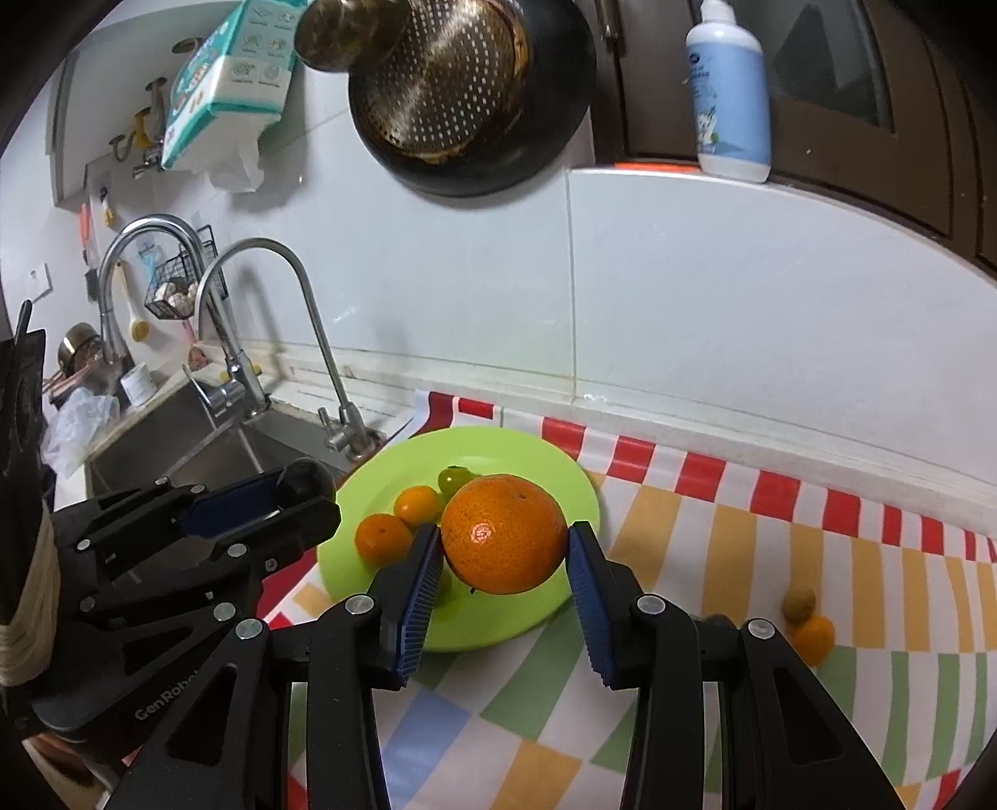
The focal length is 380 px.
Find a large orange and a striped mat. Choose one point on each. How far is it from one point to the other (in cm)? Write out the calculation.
Large orange: at (505, 533), depth ≈ 10.4 cm
Striped mat: at (779, 549), depth ≈ 23.3 cm
Offset across the image ≈ 22.4 cm
Depth offset = 23.3 - 10.4 = 12.9 cm
Total distance = √(offset across the image² + depth offset²) = √(22.4² + 12.9²) = 25.8 cm
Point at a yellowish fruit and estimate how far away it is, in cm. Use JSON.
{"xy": [799, 603], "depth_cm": 17.6}
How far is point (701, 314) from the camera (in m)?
0.254
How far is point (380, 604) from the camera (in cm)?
7.7
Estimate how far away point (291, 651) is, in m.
0.062
